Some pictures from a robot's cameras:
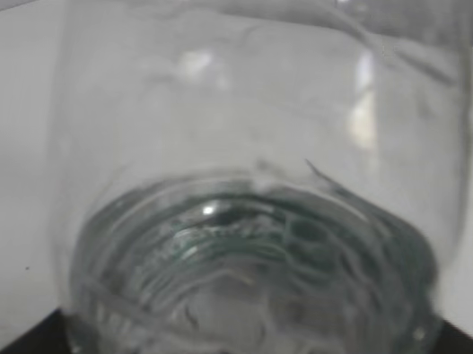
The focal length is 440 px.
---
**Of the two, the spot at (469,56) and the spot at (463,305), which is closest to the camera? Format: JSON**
{"estimate": "spot at (463,305)"}

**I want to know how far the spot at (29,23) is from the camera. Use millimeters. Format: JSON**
{"estimate_mm": 479}

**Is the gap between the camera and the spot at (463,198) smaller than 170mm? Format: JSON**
{"estimate": false}

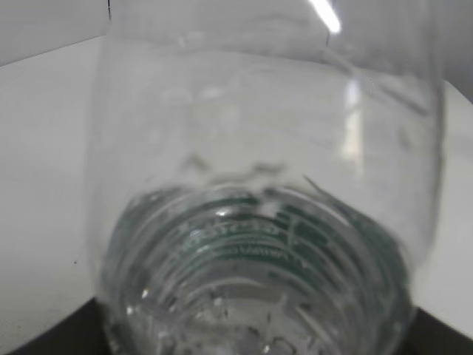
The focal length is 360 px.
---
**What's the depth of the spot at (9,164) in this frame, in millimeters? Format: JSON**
{"estimate_mm": 267}

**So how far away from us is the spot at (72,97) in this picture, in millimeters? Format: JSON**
{"estimate_mm": 390}

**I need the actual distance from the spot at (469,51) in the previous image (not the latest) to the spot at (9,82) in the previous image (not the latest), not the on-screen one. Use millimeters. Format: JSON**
{"estimate_mm": 523}

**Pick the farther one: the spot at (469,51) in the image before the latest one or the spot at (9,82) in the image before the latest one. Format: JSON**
{"estimate": "spot at (469,51) in the image before the latest one"}

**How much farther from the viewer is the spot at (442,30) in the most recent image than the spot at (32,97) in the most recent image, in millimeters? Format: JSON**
{"estimate_mm": 214}

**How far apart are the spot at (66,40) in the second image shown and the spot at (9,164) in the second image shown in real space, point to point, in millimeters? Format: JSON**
{"estimate_mm": 348}

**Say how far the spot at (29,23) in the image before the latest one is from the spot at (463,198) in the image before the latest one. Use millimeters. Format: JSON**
{"estimate_mm": 458}

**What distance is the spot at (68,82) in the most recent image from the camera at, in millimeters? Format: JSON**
{"estimate_mm": 424}

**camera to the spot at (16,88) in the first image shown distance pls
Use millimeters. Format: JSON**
{"estimate_mm": 326}

